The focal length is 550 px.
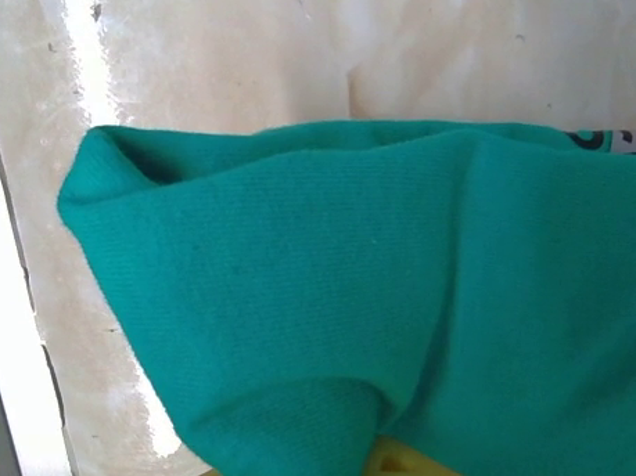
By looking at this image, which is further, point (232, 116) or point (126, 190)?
point (232, 116)

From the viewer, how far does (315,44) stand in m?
0.122

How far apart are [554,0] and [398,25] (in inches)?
1.36

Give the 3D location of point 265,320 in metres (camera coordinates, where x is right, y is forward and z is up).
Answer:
(-0.006, 0.064, -0.010)

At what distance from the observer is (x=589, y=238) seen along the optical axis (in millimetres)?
111

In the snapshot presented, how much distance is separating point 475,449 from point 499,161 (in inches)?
2.40

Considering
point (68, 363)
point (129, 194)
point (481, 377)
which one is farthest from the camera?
point (68, 363)

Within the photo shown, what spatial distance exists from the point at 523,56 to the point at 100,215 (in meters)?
0.100

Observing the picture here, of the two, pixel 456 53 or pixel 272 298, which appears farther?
pixel 456 53

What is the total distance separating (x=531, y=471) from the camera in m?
0.117

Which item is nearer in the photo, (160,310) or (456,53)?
(160,310)

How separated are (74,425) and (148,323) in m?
0.094

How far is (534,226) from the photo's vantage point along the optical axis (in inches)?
4.20

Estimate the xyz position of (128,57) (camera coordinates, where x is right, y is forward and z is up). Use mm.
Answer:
(-42, 124, 40)

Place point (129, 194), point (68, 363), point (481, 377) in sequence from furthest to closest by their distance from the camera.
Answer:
point (68, 363) > point (481, 377) > point (129, 194)

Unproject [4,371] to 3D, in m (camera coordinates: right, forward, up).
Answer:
(-0.078, 0.134, -0.033)

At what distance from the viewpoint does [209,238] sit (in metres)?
0.062

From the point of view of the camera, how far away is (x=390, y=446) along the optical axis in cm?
8.4

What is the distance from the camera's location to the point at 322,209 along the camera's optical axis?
0.225 ft

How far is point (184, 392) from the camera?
6.3 centimetres

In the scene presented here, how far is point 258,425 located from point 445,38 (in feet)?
0.311

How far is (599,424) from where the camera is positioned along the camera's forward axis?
0.383 feet

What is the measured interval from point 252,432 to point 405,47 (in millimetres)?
92
